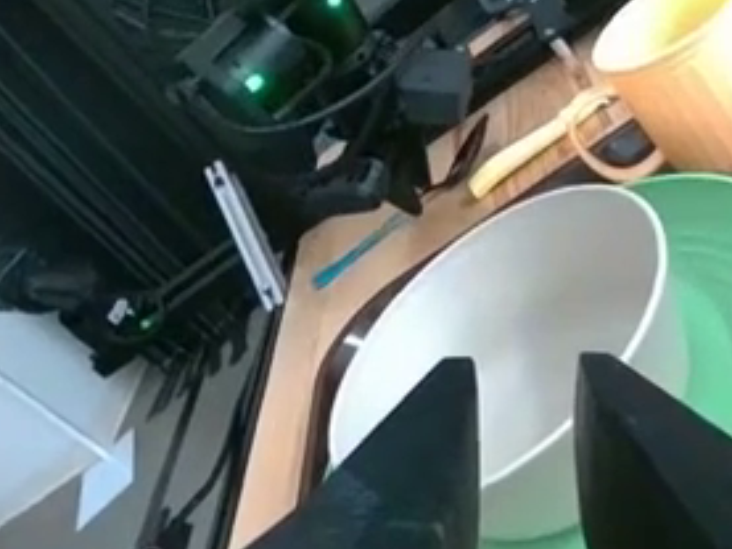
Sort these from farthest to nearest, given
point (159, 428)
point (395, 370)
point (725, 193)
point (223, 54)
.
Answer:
point (159, 428) → point (223, 54) → point (395, 370) → point (725, 193)

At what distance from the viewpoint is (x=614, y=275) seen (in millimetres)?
373

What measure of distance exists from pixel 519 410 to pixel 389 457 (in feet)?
1.092

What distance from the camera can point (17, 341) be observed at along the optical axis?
328.6 cm

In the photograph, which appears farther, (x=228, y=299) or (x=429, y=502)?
(x=228, y=299)

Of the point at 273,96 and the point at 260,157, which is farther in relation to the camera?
the point at 260,157

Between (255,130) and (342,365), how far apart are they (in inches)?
6.20

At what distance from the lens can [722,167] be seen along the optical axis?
418mm

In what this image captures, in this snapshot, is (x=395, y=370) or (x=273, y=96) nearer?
(x=395, y=370)

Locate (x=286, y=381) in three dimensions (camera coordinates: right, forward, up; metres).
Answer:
(-0.056, 0.641, -0.078)

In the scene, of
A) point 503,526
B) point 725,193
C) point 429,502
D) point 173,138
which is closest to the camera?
point 429,502

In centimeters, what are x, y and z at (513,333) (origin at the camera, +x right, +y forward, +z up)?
(7.3, 41.7, -2.9)

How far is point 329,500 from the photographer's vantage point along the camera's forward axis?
0.069 metres

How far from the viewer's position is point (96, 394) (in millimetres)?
3460

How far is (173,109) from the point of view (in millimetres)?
775

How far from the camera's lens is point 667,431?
0.079m

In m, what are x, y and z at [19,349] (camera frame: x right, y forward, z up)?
(-1.262, 3.277, -0.274)

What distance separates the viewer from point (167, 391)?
337.8cm

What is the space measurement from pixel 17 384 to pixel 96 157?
0.900 meters

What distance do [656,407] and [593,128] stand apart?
537 millimetres

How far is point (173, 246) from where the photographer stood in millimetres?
3106

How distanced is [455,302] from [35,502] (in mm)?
3412

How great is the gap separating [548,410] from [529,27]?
480 mm
